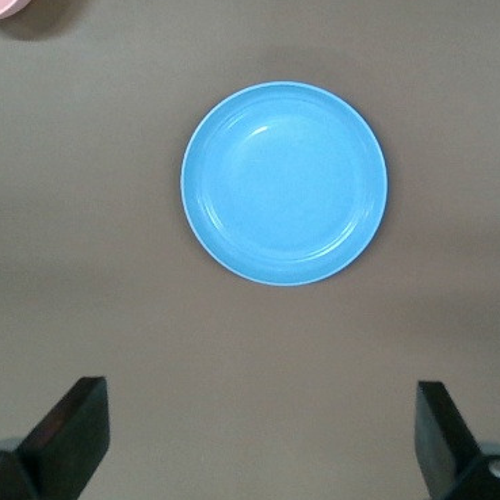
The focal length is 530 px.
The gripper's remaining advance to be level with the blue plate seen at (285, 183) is 14.4 inches.
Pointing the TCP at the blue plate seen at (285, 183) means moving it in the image up.
